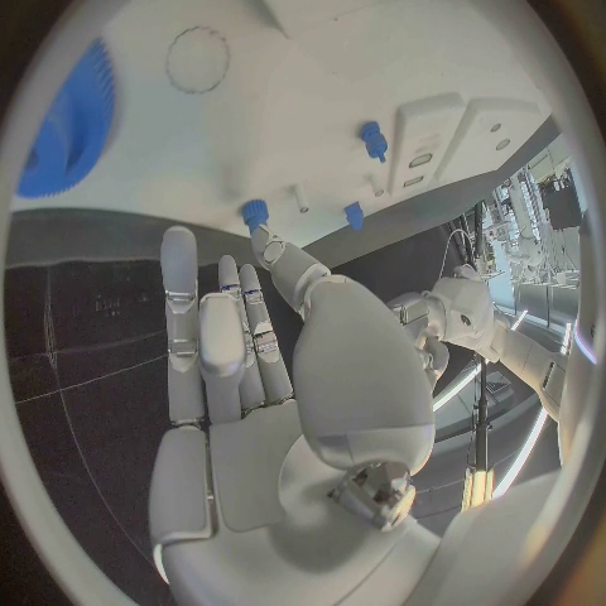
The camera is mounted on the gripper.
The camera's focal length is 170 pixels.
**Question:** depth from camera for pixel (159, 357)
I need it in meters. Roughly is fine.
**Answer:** Estimated at 0.48 meters.

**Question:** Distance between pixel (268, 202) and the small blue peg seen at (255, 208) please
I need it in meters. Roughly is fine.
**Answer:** About 0.02 meters apart.

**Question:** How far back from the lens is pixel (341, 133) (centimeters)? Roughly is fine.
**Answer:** I'd estimate 9 centimeters.

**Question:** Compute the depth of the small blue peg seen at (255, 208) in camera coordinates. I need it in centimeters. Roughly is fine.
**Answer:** Roughly 13 centimeters.

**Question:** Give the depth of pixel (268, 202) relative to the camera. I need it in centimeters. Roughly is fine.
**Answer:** I'd estimate 14 centimeters.

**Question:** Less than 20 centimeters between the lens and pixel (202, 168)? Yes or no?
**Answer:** yes

